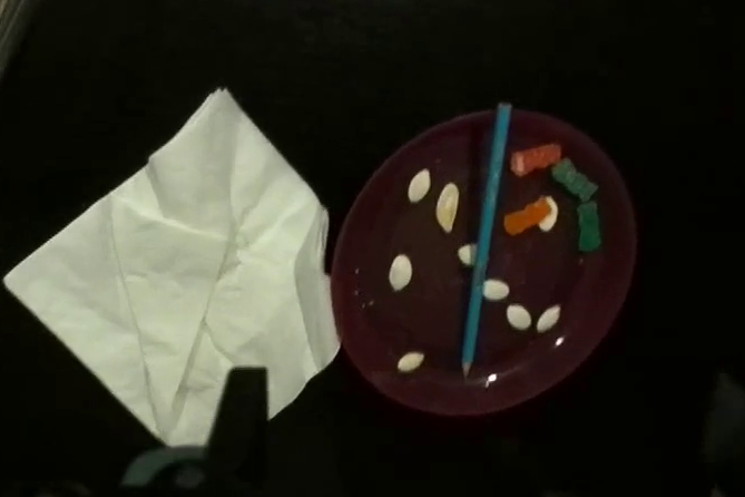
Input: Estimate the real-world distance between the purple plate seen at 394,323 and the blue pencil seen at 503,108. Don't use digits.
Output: Fourteen centimetres
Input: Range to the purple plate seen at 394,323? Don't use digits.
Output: Fifty centimetres
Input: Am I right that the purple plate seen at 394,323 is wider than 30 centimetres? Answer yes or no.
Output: No
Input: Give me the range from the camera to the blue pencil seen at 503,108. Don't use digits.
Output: Forty-five centimetres
